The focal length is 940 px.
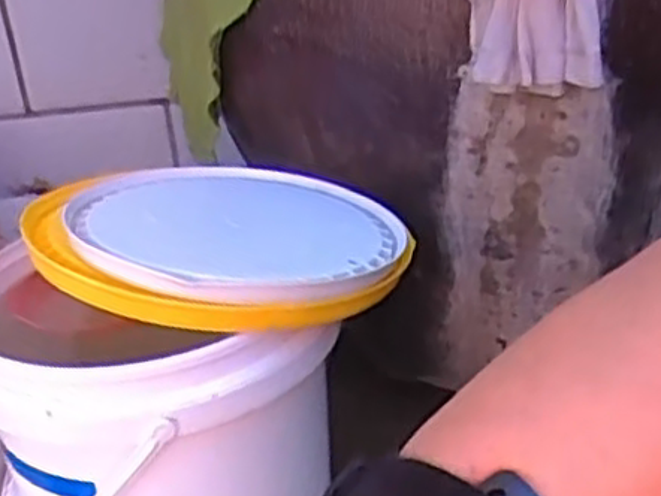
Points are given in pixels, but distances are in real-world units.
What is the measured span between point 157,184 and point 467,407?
0.551 m

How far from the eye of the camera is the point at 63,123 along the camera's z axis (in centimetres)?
141.7

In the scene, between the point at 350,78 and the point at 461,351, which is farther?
the point at 461,351

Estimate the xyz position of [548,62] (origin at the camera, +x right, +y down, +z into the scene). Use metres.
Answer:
(0.160, -0.137, 0.702)

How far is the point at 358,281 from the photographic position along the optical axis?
2.123ft

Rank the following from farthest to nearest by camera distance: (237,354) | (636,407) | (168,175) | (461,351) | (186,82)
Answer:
(461,351), (186,82), (168,175), (237,354), (636,407)

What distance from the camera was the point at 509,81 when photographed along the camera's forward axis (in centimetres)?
71.8

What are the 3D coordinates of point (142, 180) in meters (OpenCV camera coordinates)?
(-0.160, -0.058, 0.789)

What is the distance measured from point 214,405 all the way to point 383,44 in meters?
0.314

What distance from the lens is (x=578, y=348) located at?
26.5cm

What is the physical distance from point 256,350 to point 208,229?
0.115 meters

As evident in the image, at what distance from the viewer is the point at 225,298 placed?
611 millimetres

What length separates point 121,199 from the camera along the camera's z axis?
746 millimetres

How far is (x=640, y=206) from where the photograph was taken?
0.862 m

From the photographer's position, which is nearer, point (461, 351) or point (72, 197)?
point (72, 197)

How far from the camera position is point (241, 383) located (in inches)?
25.18

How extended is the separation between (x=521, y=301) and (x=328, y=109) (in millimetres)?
280

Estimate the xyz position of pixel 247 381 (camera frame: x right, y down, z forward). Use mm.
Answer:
(-57, 92, 642)

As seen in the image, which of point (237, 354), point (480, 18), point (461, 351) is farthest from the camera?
point (461, 351)

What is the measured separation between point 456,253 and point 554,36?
25.1 cm

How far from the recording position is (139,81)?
138.7cm

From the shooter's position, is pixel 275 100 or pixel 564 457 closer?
pixel 564 457

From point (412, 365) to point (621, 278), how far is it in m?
0.777
